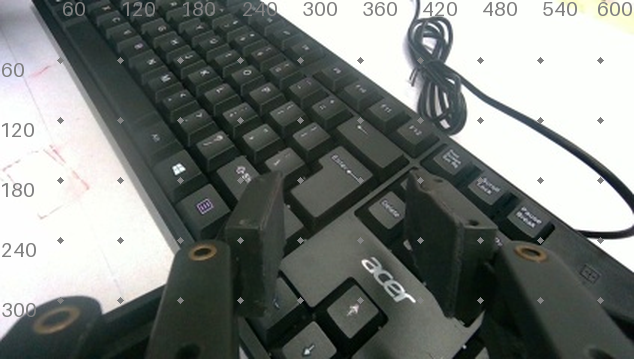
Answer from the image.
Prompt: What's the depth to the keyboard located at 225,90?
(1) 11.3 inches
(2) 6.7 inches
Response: 2

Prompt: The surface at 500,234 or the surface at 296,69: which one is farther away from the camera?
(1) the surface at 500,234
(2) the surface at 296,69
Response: 2

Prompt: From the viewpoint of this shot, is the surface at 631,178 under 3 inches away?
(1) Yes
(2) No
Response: 2

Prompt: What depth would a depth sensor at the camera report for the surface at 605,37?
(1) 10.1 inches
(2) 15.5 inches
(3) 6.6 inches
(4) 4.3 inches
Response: 1

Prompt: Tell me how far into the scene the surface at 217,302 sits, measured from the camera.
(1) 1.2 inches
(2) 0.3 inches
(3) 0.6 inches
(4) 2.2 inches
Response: 4

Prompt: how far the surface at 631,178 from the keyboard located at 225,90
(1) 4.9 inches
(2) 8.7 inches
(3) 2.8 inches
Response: 2

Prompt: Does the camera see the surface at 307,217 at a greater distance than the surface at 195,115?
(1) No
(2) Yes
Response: 1

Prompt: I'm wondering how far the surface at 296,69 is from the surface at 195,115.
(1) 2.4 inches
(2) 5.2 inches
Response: 1

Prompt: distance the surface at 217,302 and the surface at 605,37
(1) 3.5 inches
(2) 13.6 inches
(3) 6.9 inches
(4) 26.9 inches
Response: 2

